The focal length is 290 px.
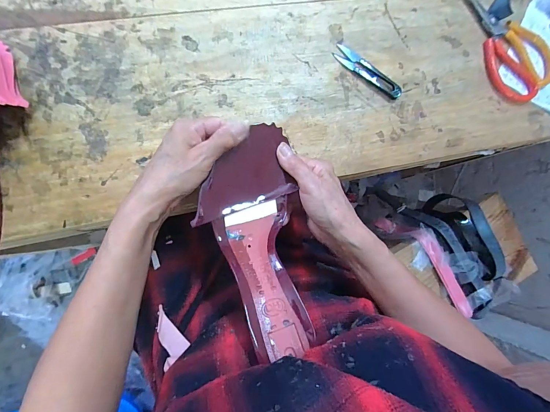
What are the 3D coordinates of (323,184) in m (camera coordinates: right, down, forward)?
(0.053, -0.023, 0.312)

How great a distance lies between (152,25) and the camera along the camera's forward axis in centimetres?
35.9

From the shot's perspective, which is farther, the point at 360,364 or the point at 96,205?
the point at 96,205

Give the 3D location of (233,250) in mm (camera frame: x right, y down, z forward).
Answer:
(-44, 47, 309)

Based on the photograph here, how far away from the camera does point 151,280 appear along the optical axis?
0.422m

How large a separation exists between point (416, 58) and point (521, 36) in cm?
17.8

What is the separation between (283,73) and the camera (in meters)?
0.379

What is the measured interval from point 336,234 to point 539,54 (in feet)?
1.502

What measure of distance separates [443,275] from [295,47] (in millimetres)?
523

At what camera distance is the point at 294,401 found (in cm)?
16.7

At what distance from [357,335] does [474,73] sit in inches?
16.86

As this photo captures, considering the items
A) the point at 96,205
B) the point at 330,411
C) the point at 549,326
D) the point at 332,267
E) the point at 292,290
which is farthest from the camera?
the point at 549,326

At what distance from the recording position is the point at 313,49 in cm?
38.8

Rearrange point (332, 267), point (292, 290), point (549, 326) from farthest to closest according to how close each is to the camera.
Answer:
point (549, 326)
point (332, 267)
point (292, 290)

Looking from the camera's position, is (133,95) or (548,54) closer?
(133,95)

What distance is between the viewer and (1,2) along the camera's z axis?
33.6 centimetres

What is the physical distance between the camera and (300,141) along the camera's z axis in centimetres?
37.5

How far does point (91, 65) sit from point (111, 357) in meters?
0.322

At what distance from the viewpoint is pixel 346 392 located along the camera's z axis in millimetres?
162

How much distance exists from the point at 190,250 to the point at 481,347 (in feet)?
1.232

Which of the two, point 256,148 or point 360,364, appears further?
point 256,148

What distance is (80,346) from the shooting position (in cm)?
23.1

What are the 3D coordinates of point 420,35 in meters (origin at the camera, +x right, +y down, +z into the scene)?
(0.209, -0.247, 0.416)
